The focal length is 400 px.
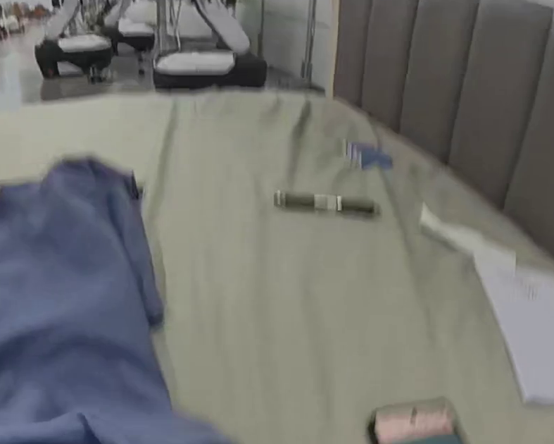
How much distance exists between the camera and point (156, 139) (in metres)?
0.662

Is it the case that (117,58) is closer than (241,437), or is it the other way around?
(241,437)

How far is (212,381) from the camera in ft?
0.894

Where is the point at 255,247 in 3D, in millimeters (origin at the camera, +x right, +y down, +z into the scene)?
(-23, 26, 429)

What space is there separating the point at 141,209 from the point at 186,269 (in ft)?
0.407

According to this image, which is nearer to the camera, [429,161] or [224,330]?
[224,330]

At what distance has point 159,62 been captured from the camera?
2367mm

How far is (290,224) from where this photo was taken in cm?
47.9

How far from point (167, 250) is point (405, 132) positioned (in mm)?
650

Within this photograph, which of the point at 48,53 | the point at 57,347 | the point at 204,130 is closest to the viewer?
the point at 57,347

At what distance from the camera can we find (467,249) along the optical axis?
51.8 centimetres

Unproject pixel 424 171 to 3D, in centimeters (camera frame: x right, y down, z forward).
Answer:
(27.3, -9.7, 72.5)

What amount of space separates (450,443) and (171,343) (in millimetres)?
234

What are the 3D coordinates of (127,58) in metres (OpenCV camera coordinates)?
(-1.512, -1.871, 4.065)

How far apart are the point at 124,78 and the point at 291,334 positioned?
3.451m

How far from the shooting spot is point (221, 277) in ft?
1.230

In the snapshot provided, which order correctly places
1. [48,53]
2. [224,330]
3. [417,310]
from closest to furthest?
[224,330] < [417,310] < [48,53]

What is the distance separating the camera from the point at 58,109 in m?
0.817

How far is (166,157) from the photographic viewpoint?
0.603 metres

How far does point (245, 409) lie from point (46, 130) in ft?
2.213

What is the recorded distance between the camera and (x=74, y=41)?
10.410 ft

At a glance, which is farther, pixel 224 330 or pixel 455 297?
pixel 455 297

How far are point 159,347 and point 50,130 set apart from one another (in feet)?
1.948
